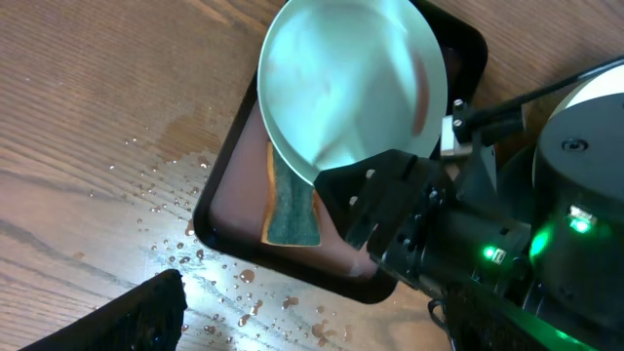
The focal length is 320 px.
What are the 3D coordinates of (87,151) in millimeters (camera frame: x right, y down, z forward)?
(-196, -21, 270)

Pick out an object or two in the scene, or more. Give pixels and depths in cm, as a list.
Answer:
- sponge (291,211): 28.6 cm
- small reddish-brown tray (239,195): 29.2 cm

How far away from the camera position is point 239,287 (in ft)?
0.983

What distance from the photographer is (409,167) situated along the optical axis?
18.7 centimetres

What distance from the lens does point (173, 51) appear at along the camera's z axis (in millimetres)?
279

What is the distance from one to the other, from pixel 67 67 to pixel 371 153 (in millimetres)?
273

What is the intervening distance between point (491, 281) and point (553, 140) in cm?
7.9

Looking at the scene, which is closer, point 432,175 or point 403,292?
point 432,175

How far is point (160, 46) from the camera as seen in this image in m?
0.277

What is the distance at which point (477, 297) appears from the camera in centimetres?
7.7

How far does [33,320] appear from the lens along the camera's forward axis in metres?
0.269

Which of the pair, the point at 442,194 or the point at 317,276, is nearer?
the point at 442,194

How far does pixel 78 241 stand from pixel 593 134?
34.9 cm

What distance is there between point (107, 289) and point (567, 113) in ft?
1.127

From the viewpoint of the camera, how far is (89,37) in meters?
0.266

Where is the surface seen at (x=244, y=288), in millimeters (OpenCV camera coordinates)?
(-67, 107, 301)

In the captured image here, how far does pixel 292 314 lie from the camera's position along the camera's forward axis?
0.311 metres

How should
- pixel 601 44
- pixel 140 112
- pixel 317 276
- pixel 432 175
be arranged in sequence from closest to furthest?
pixel 432 175
pixel 140 112
pixel 317 276
pixel 601 44
